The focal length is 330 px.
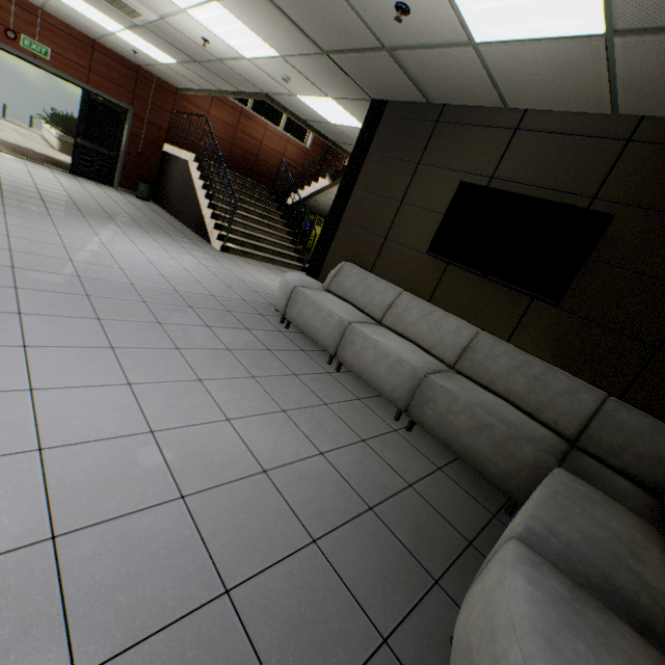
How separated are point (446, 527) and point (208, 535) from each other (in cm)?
153

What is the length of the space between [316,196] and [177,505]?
1048 cm

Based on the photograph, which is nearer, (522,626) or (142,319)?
(522,626)

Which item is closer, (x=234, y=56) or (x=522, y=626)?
(x=522, y=626)

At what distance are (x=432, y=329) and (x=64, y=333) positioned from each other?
11.1 feet

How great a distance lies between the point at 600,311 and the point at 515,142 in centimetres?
193

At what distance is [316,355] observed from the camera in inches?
160

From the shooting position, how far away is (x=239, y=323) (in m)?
4.05

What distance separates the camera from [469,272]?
12.3 ft

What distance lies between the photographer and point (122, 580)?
4.12ft

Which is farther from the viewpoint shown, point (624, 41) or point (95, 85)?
point (95, 85)

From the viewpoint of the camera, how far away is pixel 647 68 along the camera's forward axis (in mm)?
2328

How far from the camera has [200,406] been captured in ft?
7.70

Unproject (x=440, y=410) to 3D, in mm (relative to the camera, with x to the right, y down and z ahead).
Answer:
(960, 700, 2967)

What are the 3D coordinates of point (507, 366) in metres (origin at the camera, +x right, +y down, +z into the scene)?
(1.70, 0.33, 3.23)

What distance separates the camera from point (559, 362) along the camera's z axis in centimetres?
314

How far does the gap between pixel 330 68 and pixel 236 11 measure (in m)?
1.24

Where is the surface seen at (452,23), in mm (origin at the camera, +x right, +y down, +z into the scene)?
(971, -2500, 2689)

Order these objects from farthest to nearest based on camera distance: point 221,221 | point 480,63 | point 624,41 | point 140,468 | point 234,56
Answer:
point 221,221 → point 234,56 → point 480,63 → point 624,41 → point 140,468

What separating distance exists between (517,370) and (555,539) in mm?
1928

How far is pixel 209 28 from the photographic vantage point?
474 centimetres

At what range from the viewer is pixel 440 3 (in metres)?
2.54

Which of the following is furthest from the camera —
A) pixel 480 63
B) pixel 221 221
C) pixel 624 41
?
pixel 221 221
